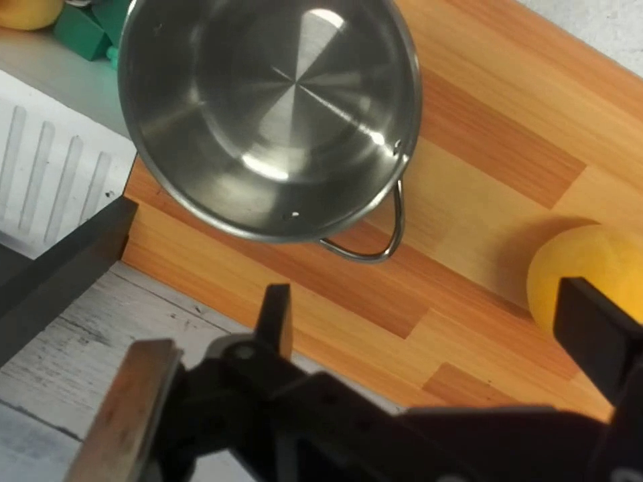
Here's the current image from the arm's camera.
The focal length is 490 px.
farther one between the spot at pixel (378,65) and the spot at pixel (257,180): The spot at pixel (257,180)
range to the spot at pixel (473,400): 36.9 centimetres
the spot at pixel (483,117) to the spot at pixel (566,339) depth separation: 12.5 centimetres
